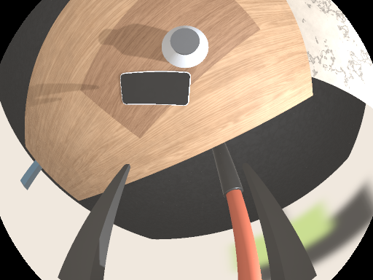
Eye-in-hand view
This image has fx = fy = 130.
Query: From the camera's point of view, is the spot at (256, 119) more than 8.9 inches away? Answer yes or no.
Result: Yes.
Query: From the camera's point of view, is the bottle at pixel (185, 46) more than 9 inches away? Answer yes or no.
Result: No.
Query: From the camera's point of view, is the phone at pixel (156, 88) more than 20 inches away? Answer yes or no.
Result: No.
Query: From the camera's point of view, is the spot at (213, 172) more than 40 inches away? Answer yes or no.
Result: Yes.
